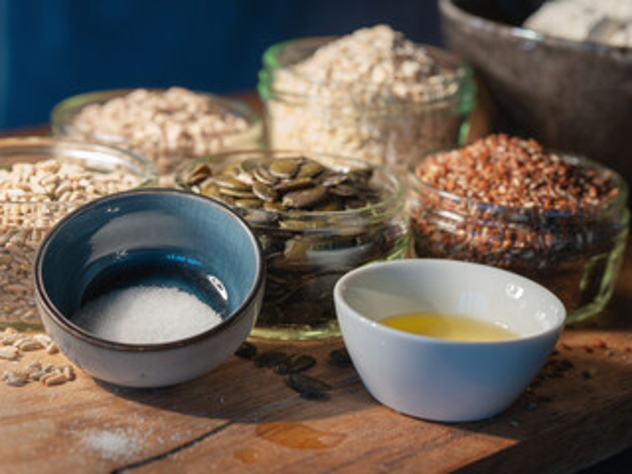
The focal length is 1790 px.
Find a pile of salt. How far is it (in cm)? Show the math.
Position in the image: (147, 315)
Opposite edges: (74, 316), (218, 315)
Size in the image = √((218 − 74)² + (316 − 315)²) = 144 px
True size ≈ 5.5 cm
Depth = focal length × true size / size in the image = 1790 × 5.5 / 144 = 68.4 cm
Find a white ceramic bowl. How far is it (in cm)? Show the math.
Position in the image: (445, 360)
Opposite edges: (338, 322), (553, 346)
Size in the image = √((553 − 338)² + (346 − 322)²) = 216 px
True size ≈ 8.1 cm
Depth = focal length × true size / size in the image = 1790 × 8.1 / 216 = 67.1 cm
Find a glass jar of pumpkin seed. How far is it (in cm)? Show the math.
Position in the image: (305, 226)
Opposite edges: (232, 153), (348, 269)
Size in the image = √((348 − 232)² + (269 − 153)²) = 164 px
True size ≈ 6.7 cm
Depth = focal length × true size / size in the image = 1790 × 6.7 / 164 = 73.1 cm
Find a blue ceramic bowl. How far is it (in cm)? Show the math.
Position in the image: (143, 281)
Opposite edges: (38, 297), (263, 275)
Size in the image = √((263 − 38)² + (297 − 275)²) = 226 px
True size ≈ 8.7 cm
Depth = focal length × true size / size in the image = 1790 × 8.7 / 226 = 68.9 cm
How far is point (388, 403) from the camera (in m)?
0.68
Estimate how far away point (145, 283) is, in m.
0.69
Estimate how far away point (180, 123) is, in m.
0.83
